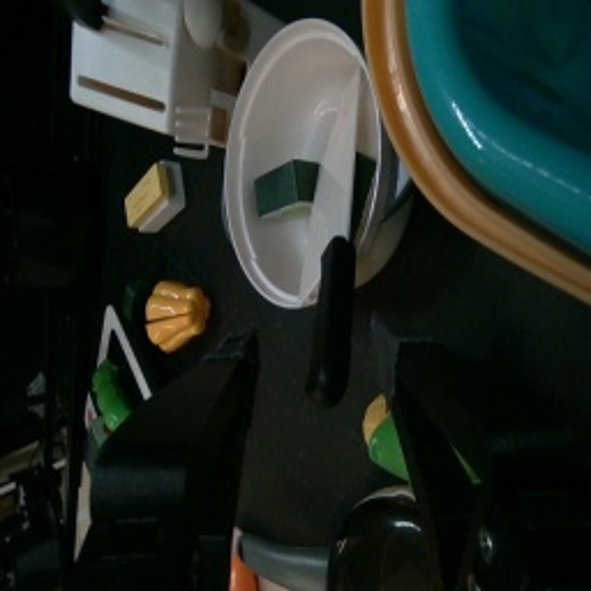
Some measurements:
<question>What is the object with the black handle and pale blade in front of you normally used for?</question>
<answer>It is a knife, normally used for cutting food.</answer>
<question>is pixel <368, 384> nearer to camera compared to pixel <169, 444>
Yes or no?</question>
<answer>No</answer>
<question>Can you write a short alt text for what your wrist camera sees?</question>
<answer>A robot gripper reaches over a dark surface towards a knife resting on a white bowl, with toy-like food and kitchen items around it.</answer>
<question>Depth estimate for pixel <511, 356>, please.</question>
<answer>0.171 meters</answer>
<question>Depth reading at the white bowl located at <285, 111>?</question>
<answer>0.222 meters</answer>
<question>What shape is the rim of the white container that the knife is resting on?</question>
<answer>Round or oval.</answer>
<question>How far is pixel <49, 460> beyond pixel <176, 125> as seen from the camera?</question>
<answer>0.623 meters</answer>
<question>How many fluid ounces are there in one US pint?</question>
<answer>There are 16 US fluid ounces in one US pint.</answer>
